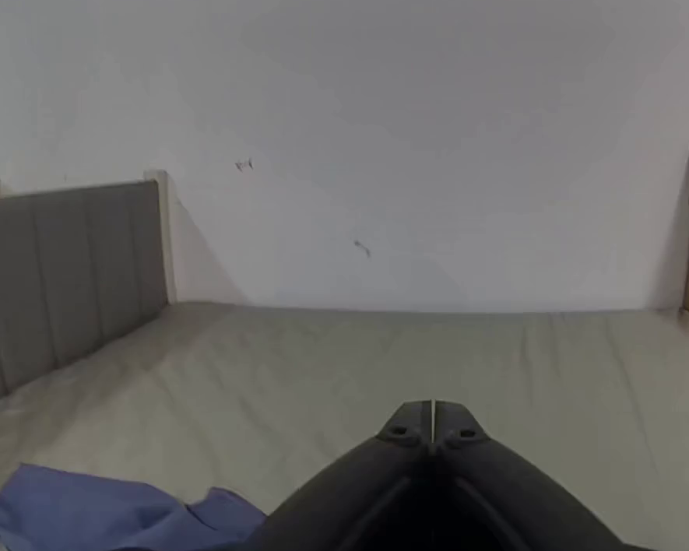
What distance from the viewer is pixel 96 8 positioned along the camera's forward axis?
3.895 feet

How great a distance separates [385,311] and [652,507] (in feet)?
2.772

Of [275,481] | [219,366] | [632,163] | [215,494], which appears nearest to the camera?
[215,494]

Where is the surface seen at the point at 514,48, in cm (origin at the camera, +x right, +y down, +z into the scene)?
(42.0, -58.0, 96.8)

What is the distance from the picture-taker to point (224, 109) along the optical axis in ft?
3.849

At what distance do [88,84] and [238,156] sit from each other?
642mm

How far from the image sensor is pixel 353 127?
1111 mm

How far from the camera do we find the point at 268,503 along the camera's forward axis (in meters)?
0.494

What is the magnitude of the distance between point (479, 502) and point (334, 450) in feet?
1.845

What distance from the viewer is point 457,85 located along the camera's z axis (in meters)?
1.026

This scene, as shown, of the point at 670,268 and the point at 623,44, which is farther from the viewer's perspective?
the point at 670,268

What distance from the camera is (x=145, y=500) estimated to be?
467 mm

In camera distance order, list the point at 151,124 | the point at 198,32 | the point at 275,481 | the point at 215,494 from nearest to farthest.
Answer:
the point at 215,494 → the point at 275,481 → the point at 198,32 → the point at 151,124

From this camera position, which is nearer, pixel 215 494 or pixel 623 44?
pixel 215 494

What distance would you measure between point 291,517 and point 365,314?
1.092m

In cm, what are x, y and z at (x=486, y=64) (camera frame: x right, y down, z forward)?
(35.1, -53.8, 99.5)

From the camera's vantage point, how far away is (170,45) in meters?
1.162

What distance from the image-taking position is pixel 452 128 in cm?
105.7

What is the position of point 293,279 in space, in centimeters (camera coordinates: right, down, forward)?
(-14.5, 1.4, 124.7)

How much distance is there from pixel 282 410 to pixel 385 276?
1.866 feet

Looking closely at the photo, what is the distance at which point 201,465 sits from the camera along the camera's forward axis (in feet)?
1.847

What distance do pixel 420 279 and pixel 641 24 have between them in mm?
943

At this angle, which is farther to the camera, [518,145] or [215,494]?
[518,145]
